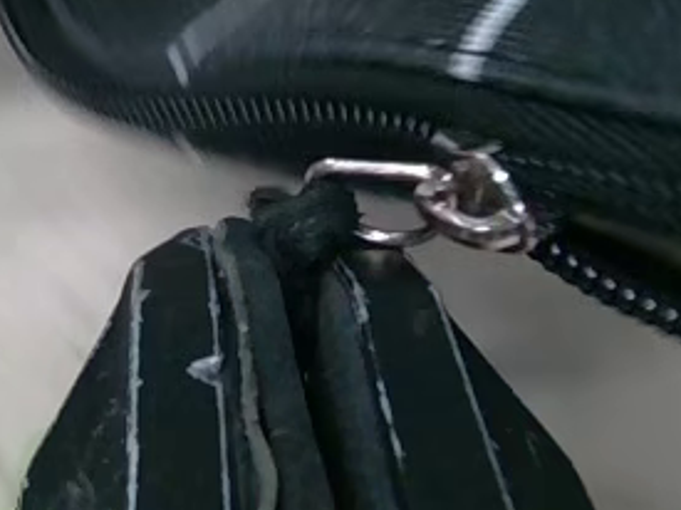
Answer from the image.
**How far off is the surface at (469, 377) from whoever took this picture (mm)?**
around 75 mm

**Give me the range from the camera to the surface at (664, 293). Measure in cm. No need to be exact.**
around 8 cm

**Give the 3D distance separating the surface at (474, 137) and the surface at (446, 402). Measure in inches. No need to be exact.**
around 1 in

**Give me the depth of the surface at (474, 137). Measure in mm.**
around 82 mm

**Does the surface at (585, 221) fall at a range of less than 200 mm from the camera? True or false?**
true

